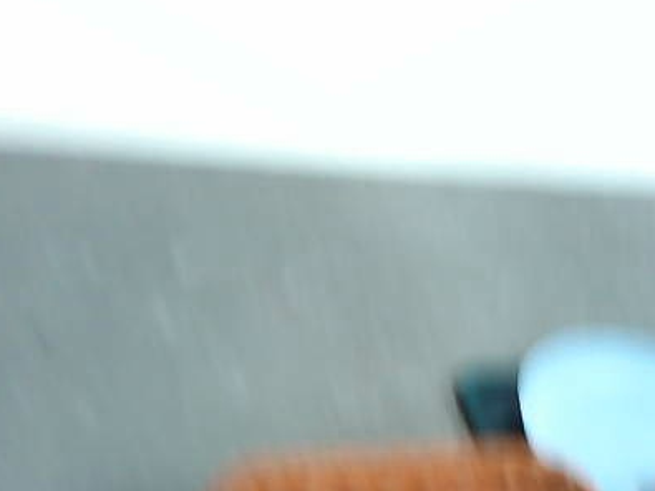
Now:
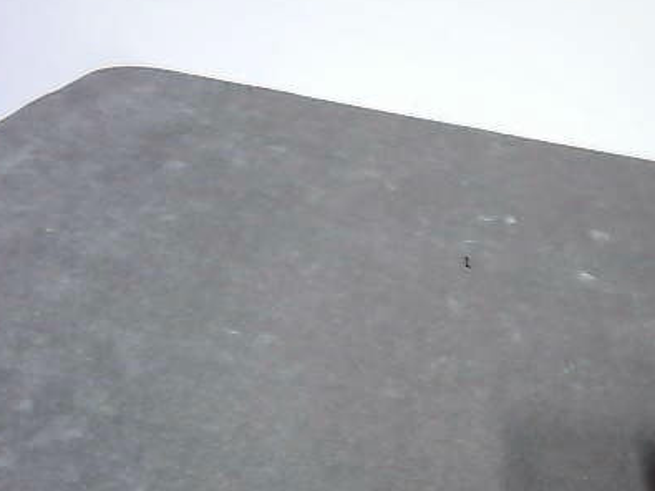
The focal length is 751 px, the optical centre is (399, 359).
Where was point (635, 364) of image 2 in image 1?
[202, 411]
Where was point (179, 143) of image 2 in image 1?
out of view
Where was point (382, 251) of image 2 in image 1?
out of view
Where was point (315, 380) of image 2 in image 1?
out of view
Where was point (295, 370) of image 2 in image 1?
out of view
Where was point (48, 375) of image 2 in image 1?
out of view
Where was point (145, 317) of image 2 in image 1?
out of view
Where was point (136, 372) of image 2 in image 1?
out of view
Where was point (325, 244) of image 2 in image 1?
out of view
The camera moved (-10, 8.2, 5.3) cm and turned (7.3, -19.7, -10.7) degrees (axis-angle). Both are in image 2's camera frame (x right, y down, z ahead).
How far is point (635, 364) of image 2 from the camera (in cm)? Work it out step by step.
Same point in image 1: (202, 411)
Lens distortion: small
Corrected for the turn = (202, 411) rotated by (-7.3, 19.7, 10.7) degrees = (448, 493)
Disparity in x = 448 − 635 = -187 px
Pixels from centre = 448 − 399 = 49 px
Depth = (focal length × move right − pixels from centre × move ahead) / disparity = (751 × (-10) − 49 × 5.3) / (-187) = (-7510 − 259.7) / (-187) = -7769.7 / (-187) = 41.5 cm
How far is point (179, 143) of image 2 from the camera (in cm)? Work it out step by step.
Same point in image 1: out of view, so can't triangulate
Depth ≈ 58.4 cm
